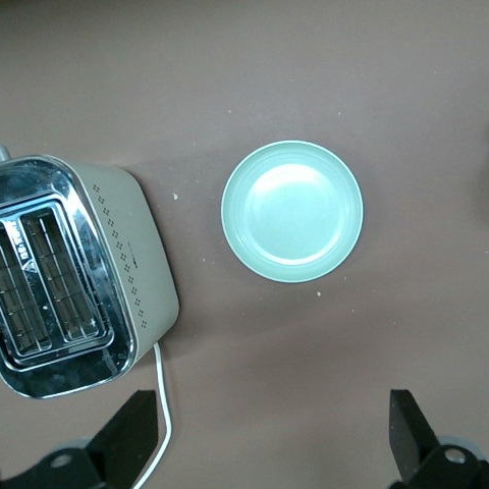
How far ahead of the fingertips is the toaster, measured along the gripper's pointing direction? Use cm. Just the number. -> 27.0
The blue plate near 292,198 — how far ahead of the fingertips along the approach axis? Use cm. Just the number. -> 41.5
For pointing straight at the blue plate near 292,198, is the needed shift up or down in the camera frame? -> up
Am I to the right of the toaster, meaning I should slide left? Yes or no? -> Yes
